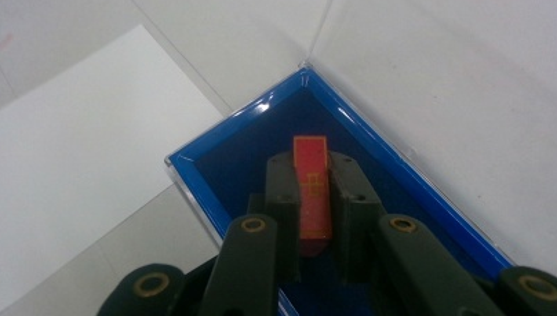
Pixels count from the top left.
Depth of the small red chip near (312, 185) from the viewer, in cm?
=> 9.4 cm.
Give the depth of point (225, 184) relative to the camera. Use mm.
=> 132 mm.
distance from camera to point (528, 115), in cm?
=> 15.3 cm.
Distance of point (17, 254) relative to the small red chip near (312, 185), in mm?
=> 147 mm.
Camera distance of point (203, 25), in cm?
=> 19.2 cm.
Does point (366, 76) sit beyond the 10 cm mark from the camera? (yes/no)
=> Yes.
